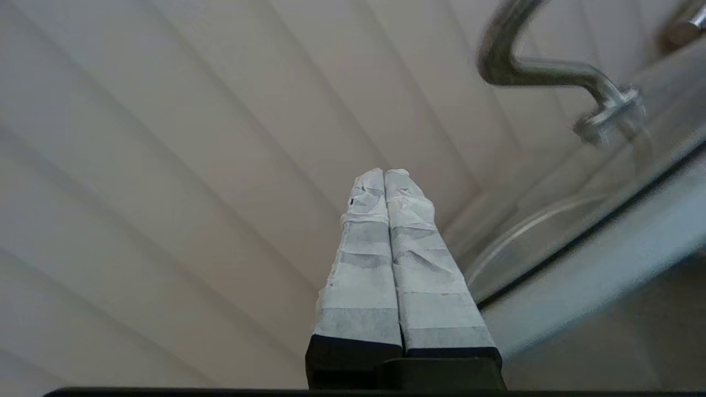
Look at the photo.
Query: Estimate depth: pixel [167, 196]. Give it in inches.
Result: roughly 12.6 inches
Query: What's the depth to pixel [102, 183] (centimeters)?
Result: roughly 30.0 centimeters
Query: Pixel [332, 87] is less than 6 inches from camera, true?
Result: no
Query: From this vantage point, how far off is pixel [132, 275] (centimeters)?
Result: roughly 32.9 centimeters
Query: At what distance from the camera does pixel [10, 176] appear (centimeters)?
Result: roughly 27.6 centimeters
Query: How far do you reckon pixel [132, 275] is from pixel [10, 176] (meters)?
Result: roughly 0.121 meters
